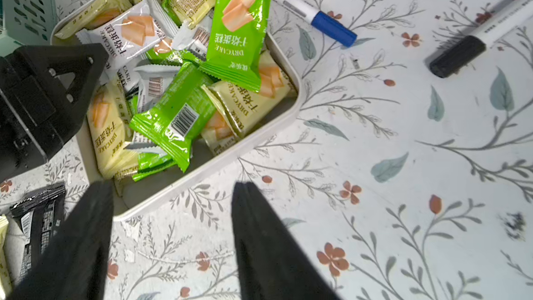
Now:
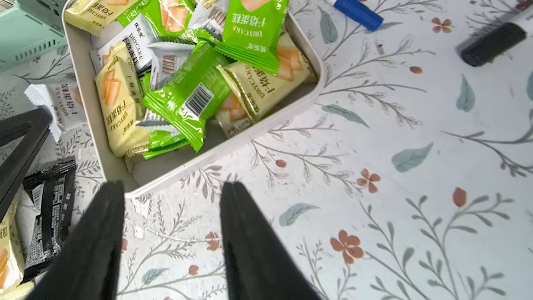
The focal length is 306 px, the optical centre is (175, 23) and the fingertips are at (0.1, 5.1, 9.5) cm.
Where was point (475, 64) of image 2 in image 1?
[442, 75]
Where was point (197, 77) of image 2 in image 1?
[183, 98]
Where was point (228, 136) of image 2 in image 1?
[215, 154]
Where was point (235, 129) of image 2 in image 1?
[221, 147]
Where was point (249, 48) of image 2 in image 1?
[231, 67]
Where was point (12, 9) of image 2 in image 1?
[0, 36]
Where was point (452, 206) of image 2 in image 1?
[429, 213]
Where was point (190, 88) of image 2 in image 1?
[175, 109]
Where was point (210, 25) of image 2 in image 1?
[194, 46]
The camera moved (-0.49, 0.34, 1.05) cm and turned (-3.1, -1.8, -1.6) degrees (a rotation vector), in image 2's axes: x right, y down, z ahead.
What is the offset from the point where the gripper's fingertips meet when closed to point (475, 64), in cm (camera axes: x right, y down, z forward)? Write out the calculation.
In image 1: (442, 75)
Lens distortion: small
With the camera's turn undone = (442, 75) rotated by (3.1, 1.8, 1.6) degrees = (456, 67)
Shift in x = 456 - 475 = -19 px
Pixels from centre = 456 - 175 = 281 px
Depth = (focal length * move right - pixels from centre * move ahead) / shift = (306 * (-0.49) - 281 * 1.05) / (-19) = (-149.94 - 295.05) / (-19) = -444.99 / (-19) = 23.4 cm
Right of the camera ~ 23.1 cm
Down from the camera ~ 3.0 cm
Offset = (right, down, depth) - fingertips = (23.1, 3.0, 23.4) - (0.1, 5.1, 9.5) = (23.0, -2.1, 13.9) cm
If I closed now, would that point be between the fingertips? no
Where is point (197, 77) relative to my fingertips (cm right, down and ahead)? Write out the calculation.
In image 1: (183, 98)
Lens distortion: small
With the camera's turn undone = (183, 98) rotated by (3.1, 1.8, 1.6) degrees = (191, 81)
Shift in x = 191 - 197 = -6 px, too small to triangulate
Estimated depth ~ 24.5 cm
Right of the camera ~ 1.8 cm
Down from the camera ~ 4.1 cm
Offset = (right, down, depth) - fingertips = (1.8, 4.1, 24.5) - (0.1, 5.1, 9.5) = (1.7, -1.0, 15.0) cm
If I closed now, would that point be between the fingertips? no
